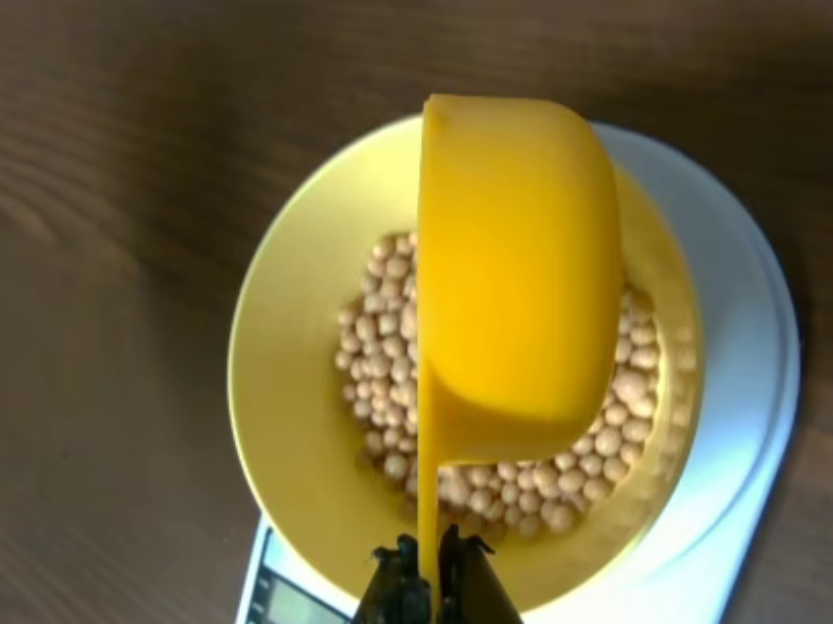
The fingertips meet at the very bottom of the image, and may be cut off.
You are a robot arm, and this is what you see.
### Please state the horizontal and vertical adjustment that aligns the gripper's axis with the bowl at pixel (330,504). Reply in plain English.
To center the bowl at pixel (330,504) on the tool axis, the gripper moves 23 mm left and 39 mm down.

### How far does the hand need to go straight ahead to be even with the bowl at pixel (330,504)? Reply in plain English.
Along the gripper's pointing direction, the bowl lies ahead of the fingertips by 78 mm.

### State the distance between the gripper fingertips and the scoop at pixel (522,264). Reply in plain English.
The distance from the fingertips to the scoop is 52 mm.

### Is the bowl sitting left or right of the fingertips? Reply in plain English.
The bowl is positioned to the gripper's left.

